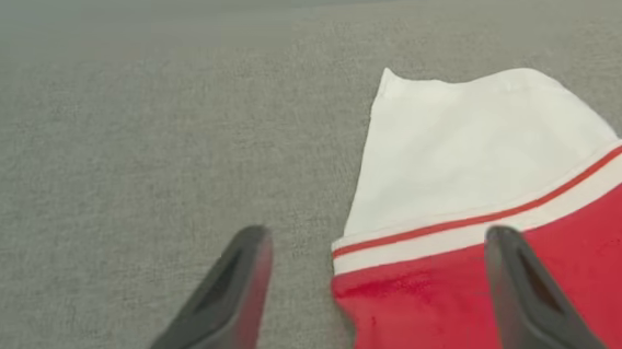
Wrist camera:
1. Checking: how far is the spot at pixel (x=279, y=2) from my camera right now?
0.693 meters
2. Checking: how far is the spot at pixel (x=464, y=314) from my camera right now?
0.200 meters
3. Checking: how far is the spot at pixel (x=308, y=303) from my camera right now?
0.214 meters
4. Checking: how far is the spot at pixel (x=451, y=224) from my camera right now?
0.220 meters
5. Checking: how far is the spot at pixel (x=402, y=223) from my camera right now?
0.223 meters
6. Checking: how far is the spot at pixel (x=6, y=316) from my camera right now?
0.222 meters
